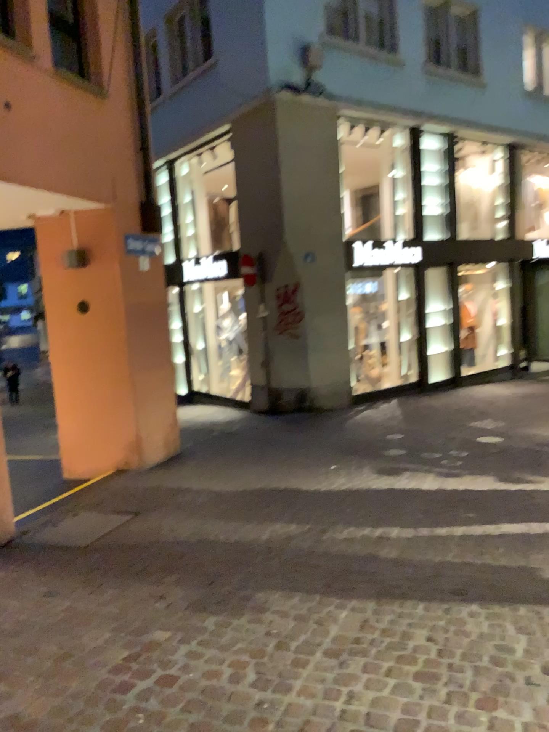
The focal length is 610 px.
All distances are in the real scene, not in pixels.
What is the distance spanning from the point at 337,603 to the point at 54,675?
141cm

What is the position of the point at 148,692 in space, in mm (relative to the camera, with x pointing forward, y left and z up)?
(2443, 499, -1338)

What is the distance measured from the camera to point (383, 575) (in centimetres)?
354

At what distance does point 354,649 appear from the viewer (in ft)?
8.98

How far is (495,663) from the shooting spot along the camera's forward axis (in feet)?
8.42

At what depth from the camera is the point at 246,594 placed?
3346 millimetres

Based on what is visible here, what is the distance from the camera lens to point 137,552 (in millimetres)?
4035

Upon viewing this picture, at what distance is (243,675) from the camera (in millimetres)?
2555

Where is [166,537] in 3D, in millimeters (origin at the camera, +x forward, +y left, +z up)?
(4289, 756, -1263)

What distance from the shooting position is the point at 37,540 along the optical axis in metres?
4.28

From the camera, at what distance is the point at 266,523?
14.9 ft

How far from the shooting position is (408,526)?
435cm

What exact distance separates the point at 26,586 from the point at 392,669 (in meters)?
2.17

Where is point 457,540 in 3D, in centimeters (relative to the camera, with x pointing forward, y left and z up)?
(403, -122, -121)
